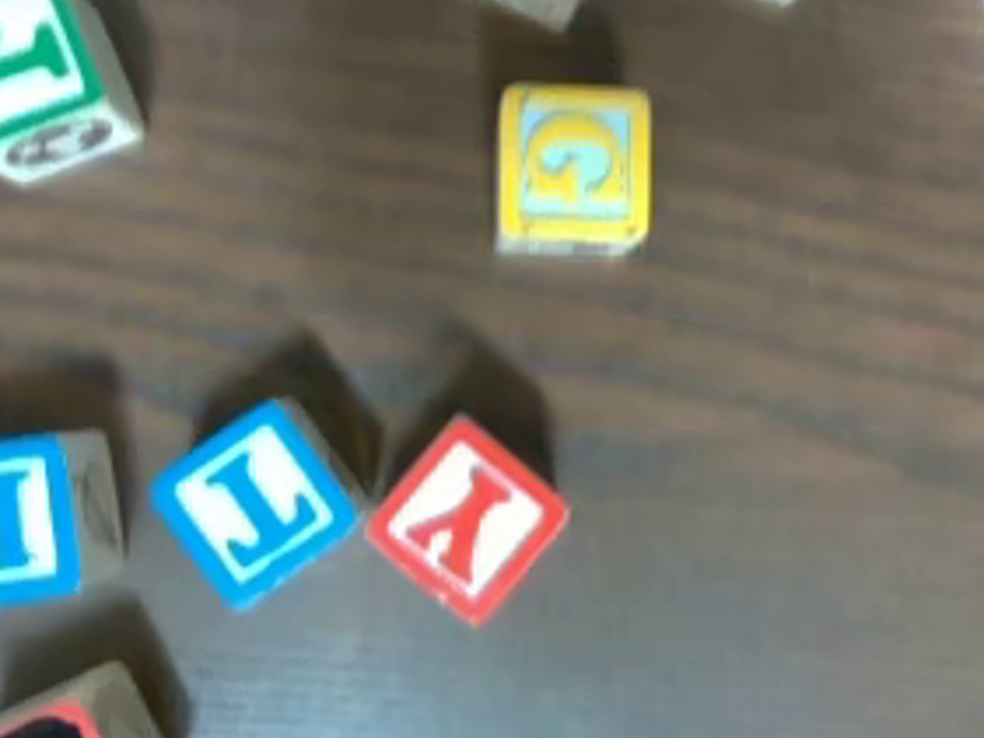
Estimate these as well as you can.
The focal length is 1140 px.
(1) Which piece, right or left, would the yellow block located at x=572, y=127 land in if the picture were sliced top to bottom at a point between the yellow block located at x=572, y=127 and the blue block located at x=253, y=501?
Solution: right
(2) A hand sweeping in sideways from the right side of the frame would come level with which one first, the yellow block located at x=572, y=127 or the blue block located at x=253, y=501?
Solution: the yellow block
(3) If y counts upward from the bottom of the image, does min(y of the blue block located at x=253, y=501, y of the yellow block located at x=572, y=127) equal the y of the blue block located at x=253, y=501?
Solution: yes
